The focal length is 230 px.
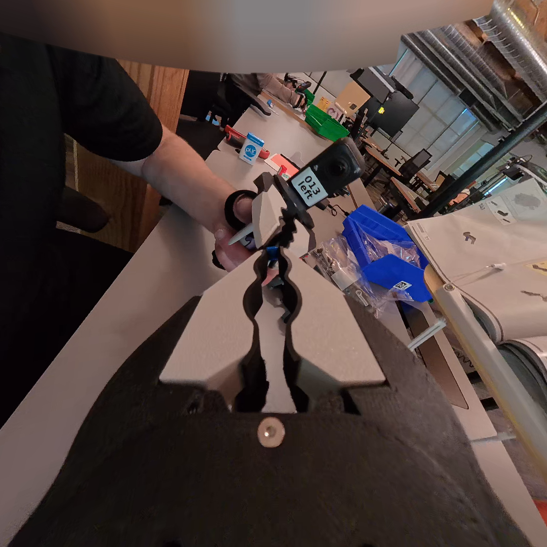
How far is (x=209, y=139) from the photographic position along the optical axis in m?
1.202

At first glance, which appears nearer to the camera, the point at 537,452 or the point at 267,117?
the point at 537,452

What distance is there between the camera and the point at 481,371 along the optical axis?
0.273 meters

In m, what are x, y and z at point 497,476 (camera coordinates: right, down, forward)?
(0.392, 0.354, 0.400)

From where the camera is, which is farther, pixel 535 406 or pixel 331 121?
pixel 331 121

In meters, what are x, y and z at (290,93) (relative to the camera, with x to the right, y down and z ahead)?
(0.122, -1.318, 1.682)

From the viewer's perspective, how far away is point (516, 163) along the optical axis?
1.713 meters

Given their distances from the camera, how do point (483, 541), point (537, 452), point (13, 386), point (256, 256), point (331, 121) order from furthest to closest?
point (331, 121) > point (13, 386) > point (537, 452) > point (256, 256) > point (483, 541)

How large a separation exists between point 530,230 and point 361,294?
0.278m

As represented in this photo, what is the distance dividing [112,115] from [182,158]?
4.12 inches

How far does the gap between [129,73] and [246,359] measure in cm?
65.6

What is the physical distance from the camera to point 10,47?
7.12 inches

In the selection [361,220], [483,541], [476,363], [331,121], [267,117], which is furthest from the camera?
[331,121]

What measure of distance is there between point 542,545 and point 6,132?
853 millimetres

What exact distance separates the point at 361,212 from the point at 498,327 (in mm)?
474

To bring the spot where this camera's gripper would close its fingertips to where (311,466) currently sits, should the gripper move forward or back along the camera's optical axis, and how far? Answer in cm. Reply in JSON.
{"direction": "back", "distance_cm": 10.8}

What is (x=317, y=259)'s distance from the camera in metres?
0.543

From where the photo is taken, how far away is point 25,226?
0.226 meters

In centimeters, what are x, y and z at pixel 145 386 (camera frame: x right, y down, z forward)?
(-3.4, 3.0, 6.2)

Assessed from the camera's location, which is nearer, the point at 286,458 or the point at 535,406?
the point at 286,458

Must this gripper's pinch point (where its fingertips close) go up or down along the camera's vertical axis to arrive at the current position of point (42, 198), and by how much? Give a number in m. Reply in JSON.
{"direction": "up", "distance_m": 0.062}

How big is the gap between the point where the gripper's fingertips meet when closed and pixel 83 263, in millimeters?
405

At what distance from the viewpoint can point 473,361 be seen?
11.17 inches

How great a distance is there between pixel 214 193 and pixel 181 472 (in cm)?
35.7

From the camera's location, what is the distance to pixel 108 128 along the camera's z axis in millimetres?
306

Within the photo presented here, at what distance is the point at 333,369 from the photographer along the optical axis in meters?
0.067

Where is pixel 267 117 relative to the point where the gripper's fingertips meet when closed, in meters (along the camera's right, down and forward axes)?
(-0.034, -0.795, 1.040)
